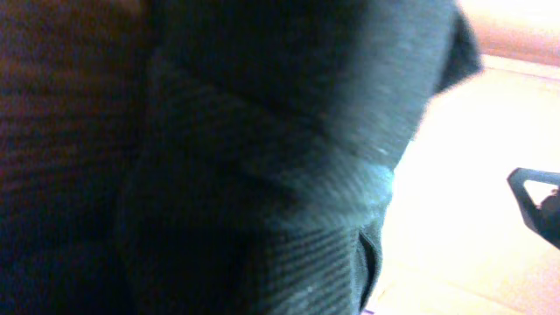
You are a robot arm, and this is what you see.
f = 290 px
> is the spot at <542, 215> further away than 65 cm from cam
No.
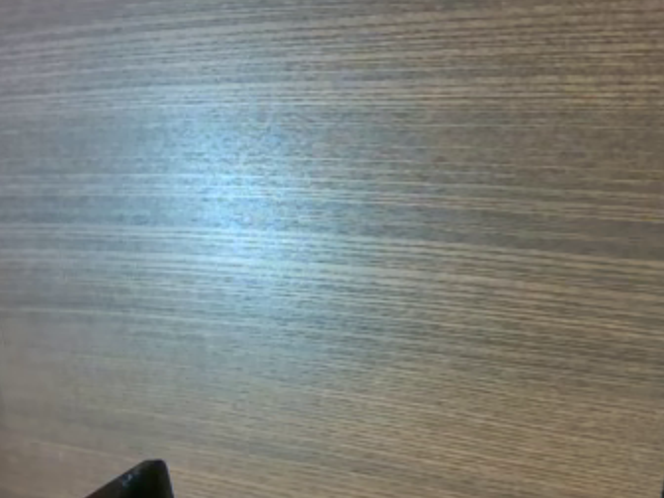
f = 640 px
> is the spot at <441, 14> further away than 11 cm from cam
Yes.
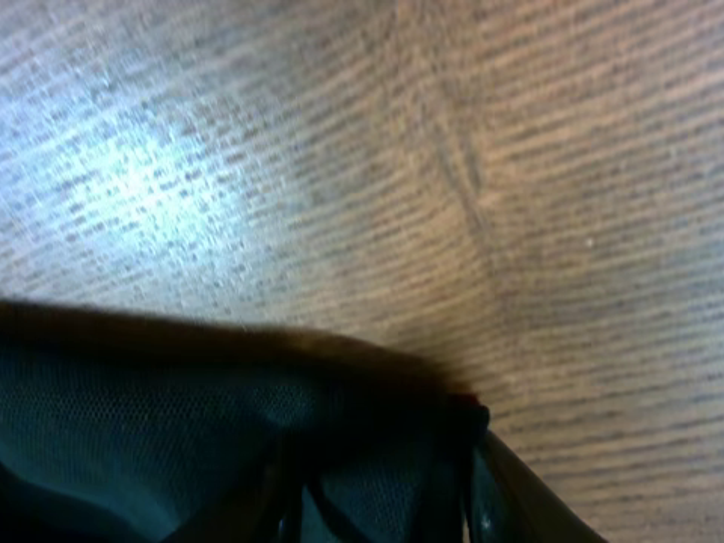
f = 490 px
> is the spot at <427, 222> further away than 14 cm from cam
No.
